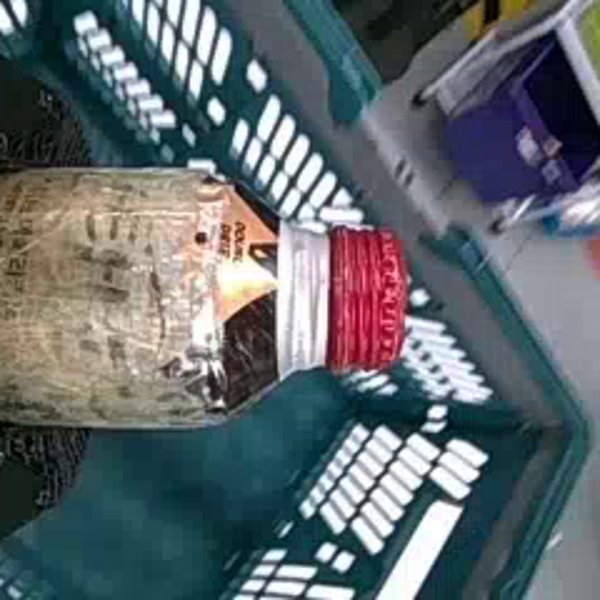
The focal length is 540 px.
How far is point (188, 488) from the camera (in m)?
0.461
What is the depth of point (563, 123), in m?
1.702
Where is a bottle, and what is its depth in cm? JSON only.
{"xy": [106, 298], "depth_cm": 12.6}
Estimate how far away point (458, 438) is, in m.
0.414
